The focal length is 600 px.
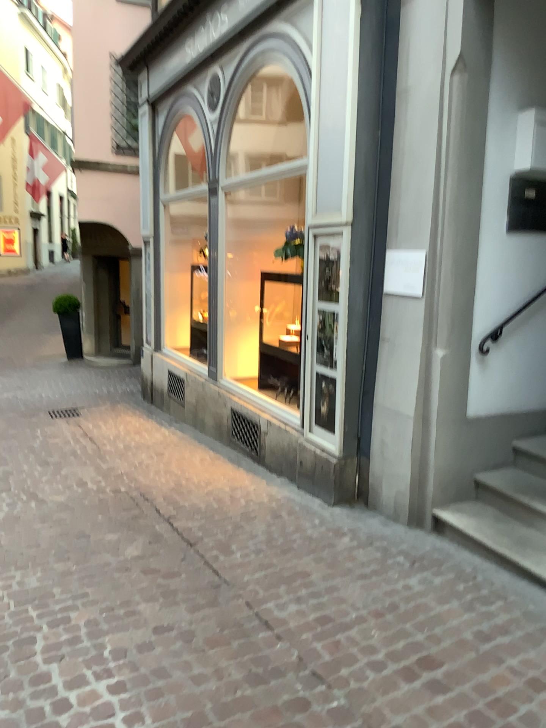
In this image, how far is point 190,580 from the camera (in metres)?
3.19

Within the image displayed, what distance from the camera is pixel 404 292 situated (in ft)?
12.1

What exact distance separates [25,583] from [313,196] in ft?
9.89

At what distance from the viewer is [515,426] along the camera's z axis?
3.82 metres

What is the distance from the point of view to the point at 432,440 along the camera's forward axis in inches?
143

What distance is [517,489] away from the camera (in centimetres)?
347

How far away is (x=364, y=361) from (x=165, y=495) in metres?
1.76

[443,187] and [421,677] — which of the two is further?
[443,187]

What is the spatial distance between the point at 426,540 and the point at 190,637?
5.03ft

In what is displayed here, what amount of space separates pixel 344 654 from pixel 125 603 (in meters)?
1.12

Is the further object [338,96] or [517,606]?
[338,96]

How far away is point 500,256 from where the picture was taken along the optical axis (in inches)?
142

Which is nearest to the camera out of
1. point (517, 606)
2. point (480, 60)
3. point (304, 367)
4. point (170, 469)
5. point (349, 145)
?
point (517, 606)

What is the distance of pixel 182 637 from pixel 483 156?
301 centimetres

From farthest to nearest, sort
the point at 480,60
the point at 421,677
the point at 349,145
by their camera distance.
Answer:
the point at 349,145
the point at 480,60
the point at 421,677

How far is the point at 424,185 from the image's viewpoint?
137 inches

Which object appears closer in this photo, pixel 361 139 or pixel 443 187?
pixel 443 187

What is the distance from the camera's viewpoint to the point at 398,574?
3.13 metres

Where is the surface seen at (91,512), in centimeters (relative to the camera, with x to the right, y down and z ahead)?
(-126, 108, 419)

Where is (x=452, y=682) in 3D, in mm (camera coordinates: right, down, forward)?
(675, 1222, 2256)

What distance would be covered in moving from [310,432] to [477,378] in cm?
134

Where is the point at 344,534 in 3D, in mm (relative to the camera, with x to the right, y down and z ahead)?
(440, 1087, 3670)

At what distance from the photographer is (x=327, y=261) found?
427 centimetres
